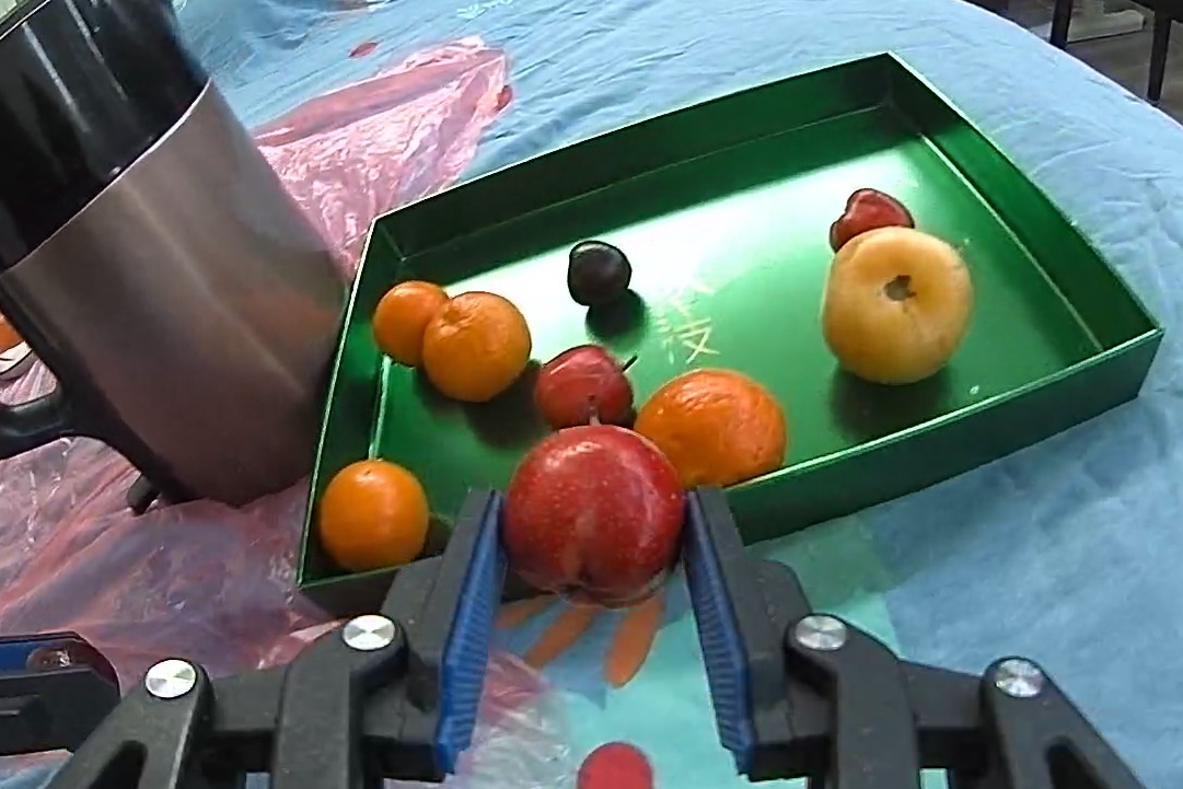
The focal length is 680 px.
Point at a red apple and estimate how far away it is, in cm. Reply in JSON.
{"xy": [593, 522], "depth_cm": 10.5}
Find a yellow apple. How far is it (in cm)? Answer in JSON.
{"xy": [897, 303], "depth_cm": 19.5}
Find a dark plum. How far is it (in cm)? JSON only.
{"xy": [599, 270], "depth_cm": 28.0}
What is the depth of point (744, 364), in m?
0.244
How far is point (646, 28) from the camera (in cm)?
53.3
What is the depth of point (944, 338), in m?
0.191
